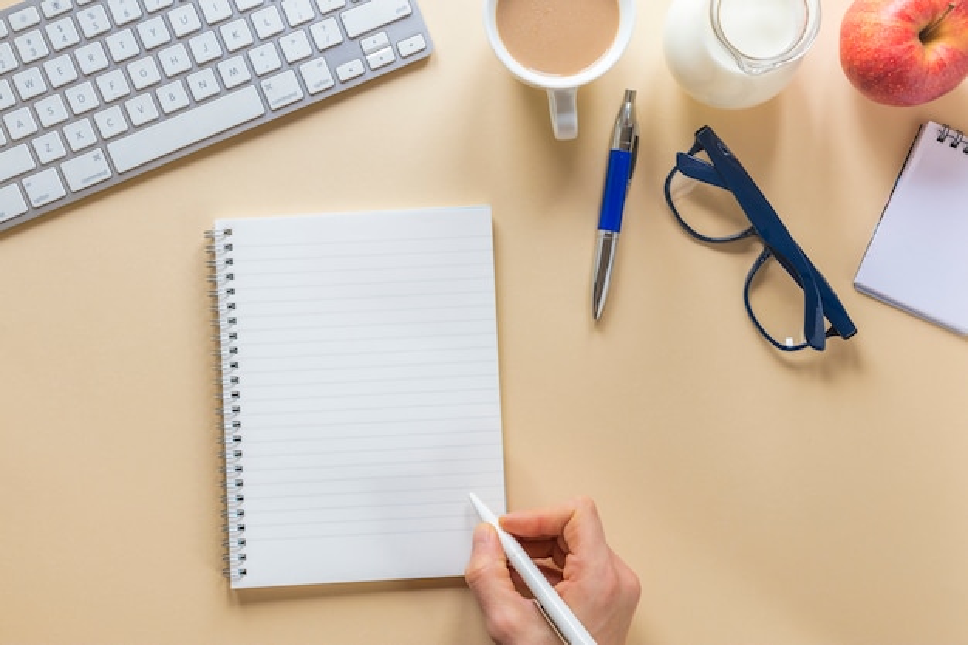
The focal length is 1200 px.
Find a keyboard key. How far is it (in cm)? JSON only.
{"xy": [186, 129], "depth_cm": 68.4}
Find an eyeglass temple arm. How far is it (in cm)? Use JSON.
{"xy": [767, 229], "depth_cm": 67.4}
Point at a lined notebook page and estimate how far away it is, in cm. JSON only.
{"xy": [365, 393], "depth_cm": 69.0}
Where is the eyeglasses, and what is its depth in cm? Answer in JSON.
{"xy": [752, 225], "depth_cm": 67.9}
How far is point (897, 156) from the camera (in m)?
0.685
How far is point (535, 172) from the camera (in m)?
0.691
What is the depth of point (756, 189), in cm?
67.1
